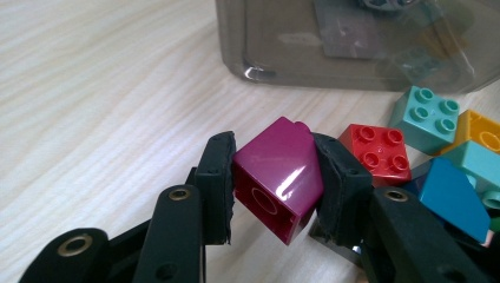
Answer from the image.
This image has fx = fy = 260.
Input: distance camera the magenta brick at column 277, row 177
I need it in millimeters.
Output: 89 mm.
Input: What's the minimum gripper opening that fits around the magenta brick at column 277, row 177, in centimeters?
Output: 3.3 cm.
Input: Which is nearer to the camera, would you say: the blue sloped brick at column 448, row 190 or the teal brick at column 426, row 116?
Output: The blue sloped brick.
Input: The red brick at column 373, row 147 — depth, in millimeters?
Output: 144 mm.
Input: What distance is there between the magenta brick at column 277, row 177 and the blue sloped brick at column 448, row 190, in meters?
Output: 0.094 m.
